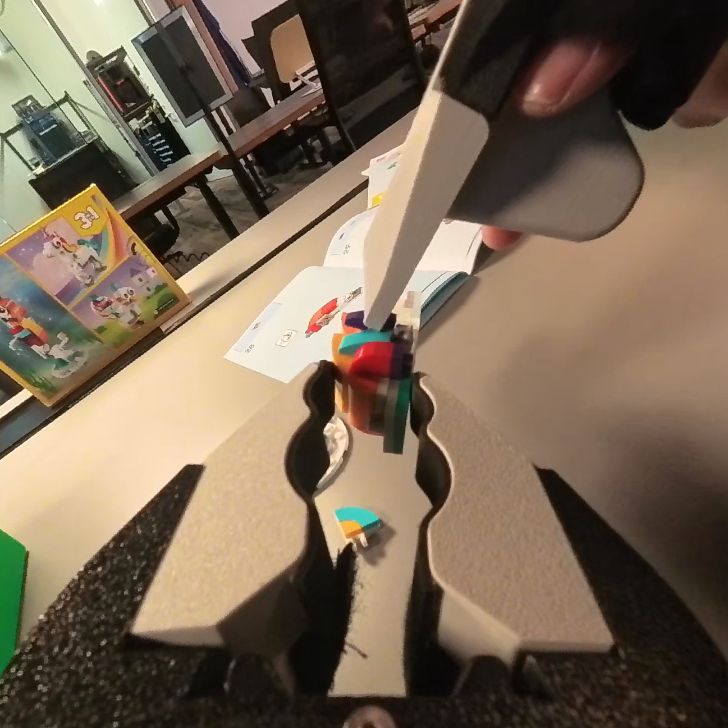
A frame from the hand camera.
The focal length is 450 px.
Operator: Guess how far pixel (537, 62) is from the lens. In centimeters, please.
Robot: 10.2
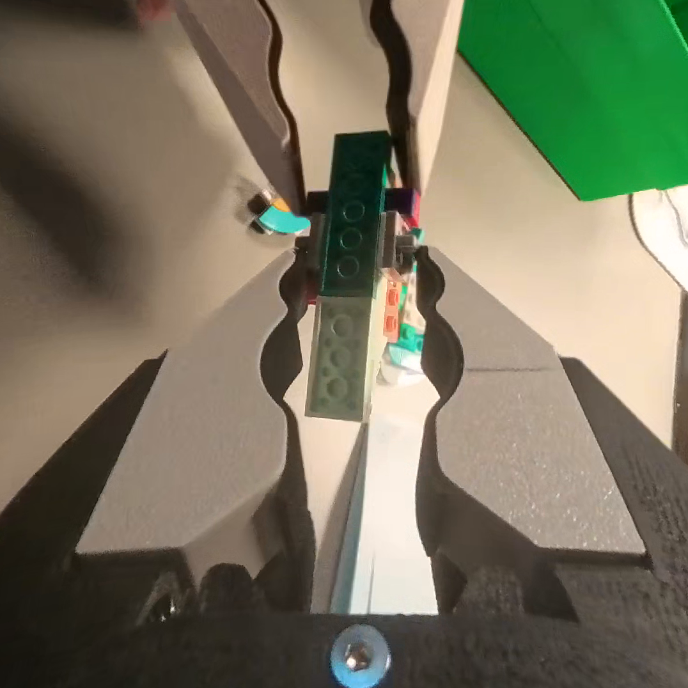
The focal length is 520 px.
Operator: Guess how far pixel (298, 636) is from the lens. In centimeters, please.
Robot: 5.5
